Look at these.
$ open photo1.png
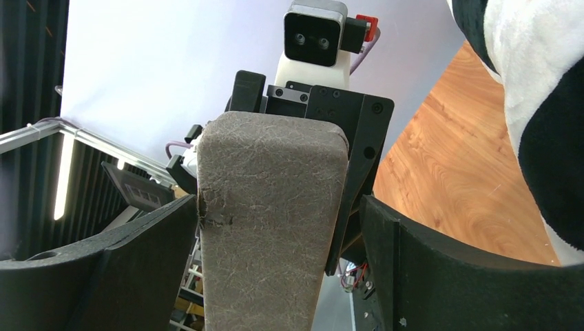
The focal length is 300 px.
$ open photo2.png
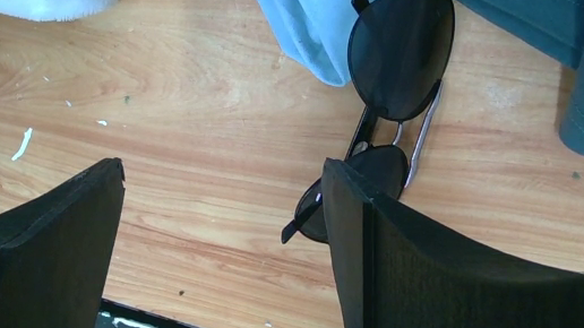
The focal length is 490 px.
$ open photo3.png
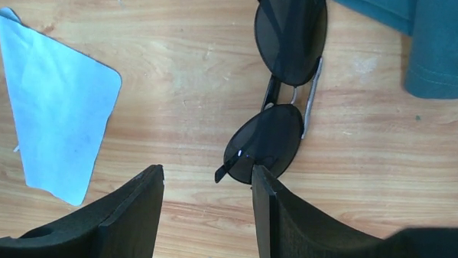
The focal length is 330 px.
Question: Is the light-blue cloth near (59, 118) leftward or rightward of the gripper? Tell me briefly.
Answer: left

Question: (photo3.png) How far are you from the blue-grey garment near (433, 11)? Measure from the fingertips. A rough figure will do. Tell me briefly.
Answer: Around 14 centimetres, I'd say.

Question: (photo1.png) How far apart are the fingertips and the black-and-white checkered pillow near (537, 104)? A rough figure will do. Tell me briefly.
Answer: Approximately 17 centimetres.

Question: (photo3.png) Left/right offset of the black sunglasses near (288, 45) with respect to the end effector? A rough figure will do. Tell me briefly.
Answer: That's 5 centimetres to the right.

